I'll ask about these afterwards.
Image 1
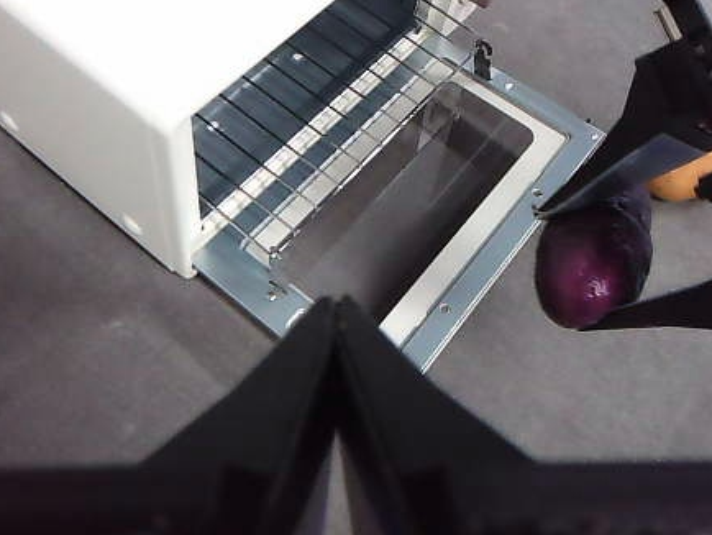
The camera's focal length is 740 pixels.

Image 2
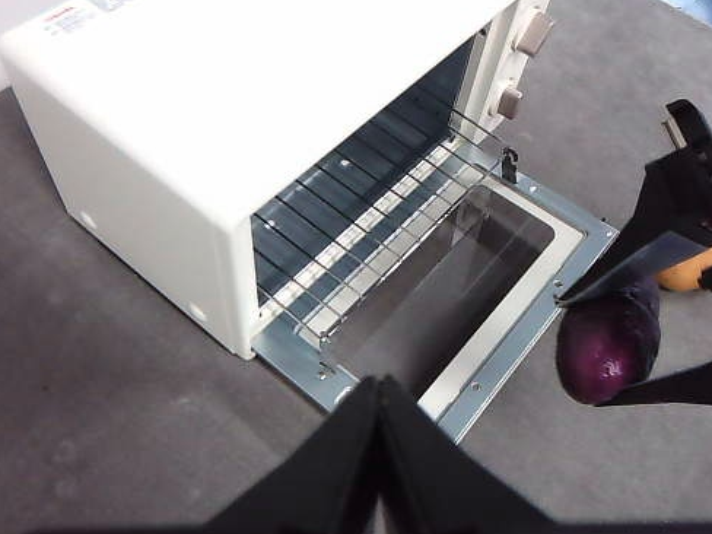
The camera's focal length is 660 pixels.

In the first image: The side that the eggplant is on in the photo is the right.
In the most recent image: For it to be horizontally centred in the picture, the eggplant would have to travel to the left.
